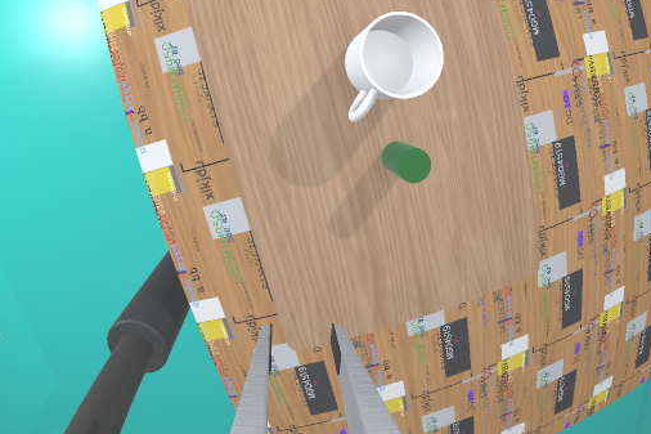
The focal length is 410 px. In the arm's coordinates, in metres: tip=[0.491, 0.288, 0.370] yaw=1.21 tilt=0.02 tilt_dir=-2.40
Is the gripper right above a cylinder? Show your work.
Cylinder: pixel (407, 161)
Going straight down, the gripper lands at: (289, 171)
Offset right in the picture ≈ 0.119 m
Offset up in the picture ≈ 0.026 m
Picture right, in the arm's axes = (cos(yaw), sin(yaw)) = (cos(1.21), sin(1.21)) = (0.353, 0.936)
Picture up, in the arm's axes = (-sin(yaw), cos(yaw)) = (-0.936, 0.353)
Move = offset right * picture right + offset up * picture up = 0.119 * (0.353, 0.936) + 0.026 * (-0.936, 0.353) = (0.018, 0.121) m
Target = tip + move = (0.491, 0.288) + (0.018, 0.121) = (0.509, 0.409) m
Distance to move = sqrt(0.018^2 + 0.121^2) = 0.122 m
Lined up (within 0.02 m)? 0.122 >= 0.02, so no
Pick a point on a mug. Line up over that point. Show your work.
Mug: pixel (393, 61)
Going straight down, the gripper lands at: (289, 171)
Offset right in the picture ≈ 0.117 m
Offset up in the picture ≈ 0.134 m
Picture right, in the arm's axes = (cos(yaw), sin(yaw)) = (cos(1.21), sin(1.21)) = (0.353, 0.936)
Picture up, in the arm's axes = (-sin(yaw), cos(yaw)) = (-0.936, 0.353)
Move = offset right * picture right + offset up * picture up = 0.117 * (0.353, 0.936) + 0.134 * (-0.936, 0.353) = (-0.084, 0.157) m
Target = tip + move = (0.491, 0.288) + (-0.084, 0.157) = (0.407, 0.445) m
Distance to move = sqrt((-0.084)^2 + 0.157^2) = 0.178 m
Lined up before the move (within 0.02 m)? 0.178 >= 0.02, so no
